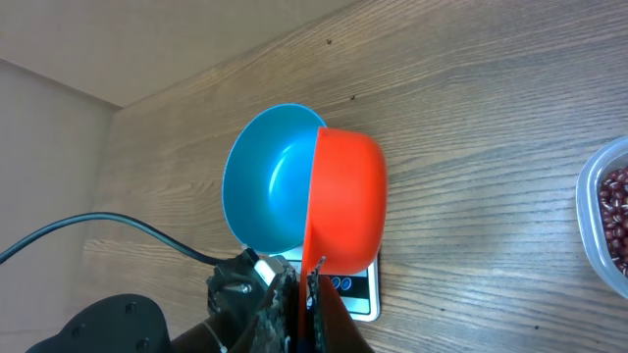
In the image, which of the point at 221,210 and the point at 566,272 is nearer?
the point at 566,272

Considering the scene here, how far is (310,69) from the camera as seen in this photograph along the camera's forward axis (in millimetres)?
496

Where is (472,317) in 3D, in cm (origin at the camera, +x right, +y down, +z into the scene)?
(15.1, 13.4, 29.6)

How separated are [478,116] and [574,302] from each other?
0.19m

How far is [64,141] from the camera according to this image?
848 mm

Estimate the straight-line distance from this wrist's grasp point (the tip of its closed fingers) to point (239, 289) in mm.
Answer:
164

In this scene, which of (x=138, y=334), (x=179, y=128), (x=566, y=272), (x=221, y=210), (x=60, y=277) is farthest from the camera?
(x=60, y=277)

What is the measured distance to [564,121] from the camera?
0.29 m

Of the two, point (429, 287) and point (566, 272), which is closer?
point (566, 272)

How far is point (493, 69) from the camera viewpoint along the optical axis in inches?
13.23

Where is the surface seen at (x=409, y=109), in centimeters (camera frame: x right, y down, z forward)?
(11.8, -7.9, 38.2)

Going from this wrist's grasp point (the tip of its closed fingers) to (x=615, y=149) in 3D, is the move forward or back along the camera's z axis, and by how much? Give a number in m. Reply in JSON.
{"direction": "forward", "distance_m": 0.113}

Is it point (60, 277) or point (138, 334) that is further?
point (60, 277)

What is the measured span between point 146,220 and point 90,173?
354 millimetres

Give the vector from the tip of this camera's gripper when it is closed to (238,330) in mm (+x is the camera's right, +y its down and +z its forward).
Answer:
(-60, 94, 167)

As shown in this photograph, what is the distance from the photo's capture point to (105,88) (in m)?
0.80

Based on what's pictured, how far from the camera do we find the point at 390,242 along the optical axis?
35.9cm

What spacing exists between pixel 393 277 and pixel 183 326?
39.0 centimetres

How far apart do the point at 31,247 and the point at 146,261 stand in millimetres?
383

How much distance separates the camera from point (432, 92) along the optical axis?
0.37 metres

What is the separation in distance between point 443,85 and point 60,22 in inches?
25.89

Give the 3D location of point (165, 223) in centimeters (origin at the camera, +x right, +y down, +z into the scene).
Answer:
(-29.5, 9.7, 64.1)

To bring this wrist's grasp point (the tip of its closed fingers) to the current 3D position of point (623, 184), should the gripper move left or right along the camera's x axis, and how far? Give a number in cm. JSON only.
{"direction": "right", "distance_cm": 22.3}

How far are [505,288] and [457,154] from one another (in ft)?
0.45

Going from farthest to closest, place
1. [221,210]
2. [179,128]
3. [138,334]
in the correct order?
[179,128] → [221,210] → [138,334]

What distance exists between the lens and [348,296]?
355 millimetres

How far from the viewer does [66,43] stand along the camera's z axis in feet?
2.06
